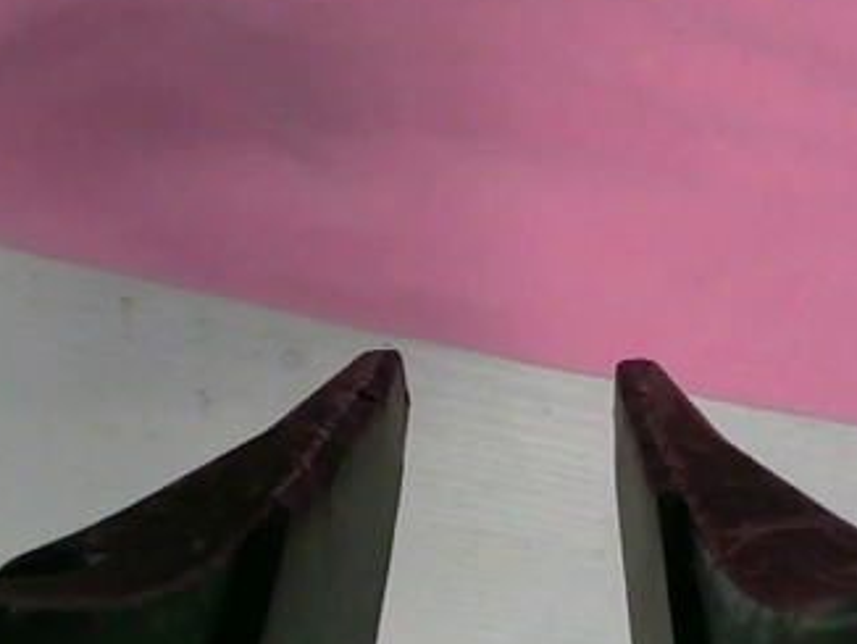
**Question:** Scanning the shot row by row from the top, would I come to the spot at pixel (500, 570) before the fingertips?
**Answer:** no

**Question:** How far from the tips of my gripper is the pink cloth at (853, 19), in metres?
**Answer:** roughly 0.09 m

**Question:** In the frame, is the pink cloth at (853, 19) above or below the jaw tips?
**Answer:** above

